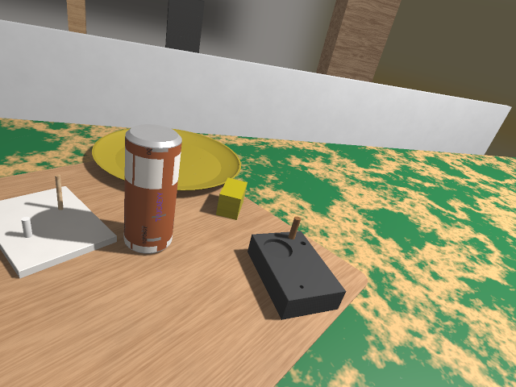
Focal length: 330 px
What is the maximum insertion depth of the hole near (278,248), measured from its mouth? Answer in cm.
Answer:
0.5
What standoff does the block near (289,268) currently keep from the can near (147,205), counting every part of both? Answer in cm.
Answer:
9.1
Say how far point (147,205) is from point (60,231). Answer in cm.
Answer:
10.8
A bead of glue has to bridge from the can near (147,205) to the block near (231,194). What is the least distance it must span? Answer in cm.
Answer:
7.8
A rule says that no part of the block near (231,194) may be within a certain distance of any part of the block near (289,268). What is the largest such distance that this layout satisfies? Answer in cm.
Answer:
6.6
